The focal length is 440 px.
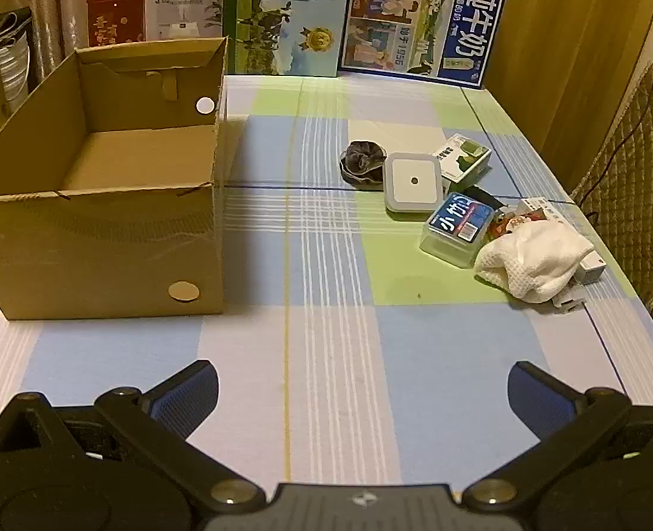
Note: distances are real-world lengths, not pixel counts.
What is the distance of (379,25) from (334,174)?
37.0cm

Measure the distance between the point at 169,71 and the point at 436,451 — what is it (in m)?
0.522

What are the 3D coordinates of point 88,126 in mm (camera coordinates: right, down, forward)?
(-340, -193, 541)

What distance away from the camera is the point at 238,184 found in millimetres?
494

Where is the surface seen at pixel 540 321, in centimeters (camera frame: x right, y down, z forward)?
(20.2, 5.5, 38.3)

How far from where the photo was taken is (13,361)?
0.298 metres

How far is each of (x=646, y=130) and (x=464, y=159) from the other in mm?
626

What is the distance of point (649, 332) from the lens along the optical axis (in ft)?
1.239

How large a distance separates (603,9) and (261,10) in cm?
75.8

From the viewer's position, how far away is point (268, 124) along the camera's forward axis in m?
0.597

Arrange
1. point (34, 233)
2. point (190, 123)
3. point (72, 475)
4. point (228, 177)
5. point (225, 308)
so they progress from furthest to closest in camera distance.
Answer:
1. point (190, 123)
2. point (228, 177)
3. point (225, 308)
4. point (34, 233)
5. point (72, 475)

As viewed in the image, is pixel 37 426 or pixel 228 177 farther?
pixel 228 177

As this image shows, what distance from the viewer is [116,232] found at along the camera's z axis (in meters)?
0.282

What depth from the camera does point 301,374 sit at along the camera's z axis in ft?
1.082

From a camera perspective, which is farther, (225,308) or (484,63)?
(484,63)

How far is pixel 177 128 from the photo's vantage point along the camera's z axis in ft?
1.867

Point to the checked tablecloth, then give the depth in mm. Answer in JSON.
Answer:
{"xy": [340, 344], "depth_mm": 353}

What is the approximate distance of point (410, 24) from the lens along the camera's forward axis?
695 millimetres
